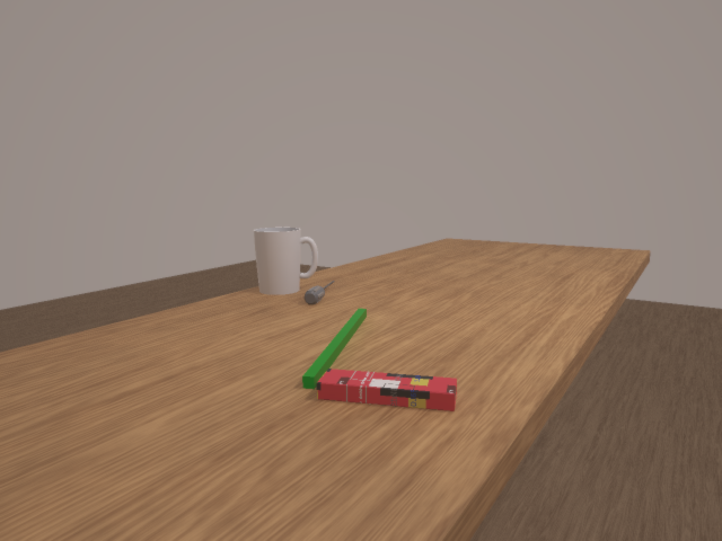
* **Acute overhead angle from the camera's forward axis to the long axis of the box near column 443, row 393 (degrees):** 77
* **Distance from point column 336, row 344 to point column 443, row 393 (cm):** 16.3
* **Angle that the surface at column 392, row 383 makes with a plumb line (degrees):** 88
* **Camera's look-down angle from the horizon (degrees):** 10
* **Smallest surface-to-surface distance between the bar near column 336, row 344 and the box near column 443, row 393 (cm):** 0.9
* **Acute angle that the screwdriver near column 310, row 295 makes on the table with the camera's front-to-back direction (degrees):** 13
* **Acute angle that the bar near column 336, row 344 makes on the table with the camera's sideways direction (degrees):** 79
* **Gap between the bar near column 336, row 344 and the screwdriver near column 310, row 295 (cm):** 8.5
